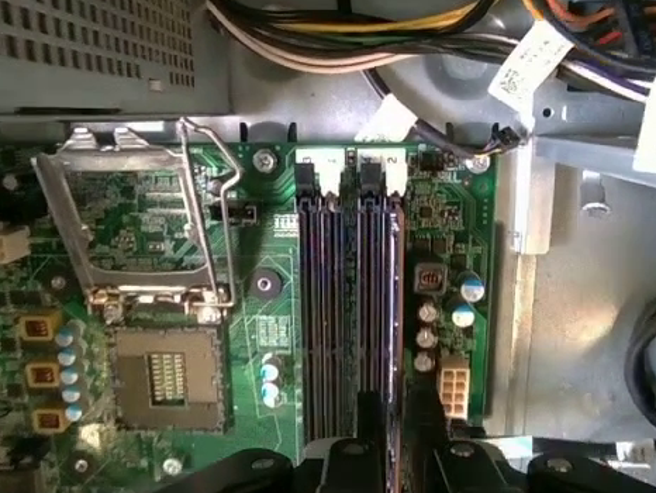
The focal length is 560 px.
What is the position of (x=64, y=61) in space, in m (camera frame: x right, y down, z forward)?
(-0.042, -0.029, 0.089)

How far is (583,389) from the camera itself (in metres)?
0.220

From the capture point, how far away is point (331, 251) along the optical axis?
0.191 m

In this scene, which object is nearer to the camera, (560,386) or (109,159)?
(109,159)

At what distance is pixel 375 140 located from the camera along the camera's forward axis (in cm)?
19.2

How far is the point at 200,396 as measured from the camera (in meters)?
0.210

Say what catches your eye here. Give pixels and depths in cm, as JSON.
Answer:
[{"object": "open CPU socket", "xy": [162, 375], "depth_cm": 21.1}, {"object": "ram", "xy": [399, 362], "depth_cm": 18.2}]

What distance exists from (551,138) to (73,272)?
171 mm

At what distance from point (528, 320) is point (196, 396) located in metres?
0.130

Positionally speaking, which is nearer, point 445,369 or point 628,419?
point 445,369

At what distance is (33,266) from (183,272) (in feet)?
0.190

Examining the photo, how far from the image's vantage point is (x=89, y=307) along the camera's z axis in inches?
7.89

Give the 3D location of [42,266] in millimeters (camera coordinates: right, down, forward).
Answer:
(-103, 7, 204)

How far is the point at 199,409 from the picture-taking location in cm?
21.2

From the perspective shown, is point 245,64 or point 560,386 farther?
point 560,386

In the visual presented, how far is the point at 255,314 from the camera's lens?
0.669 feet

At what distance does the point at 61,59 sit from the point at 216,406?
152mm

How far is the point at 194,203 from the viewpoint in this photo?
0.172 meters
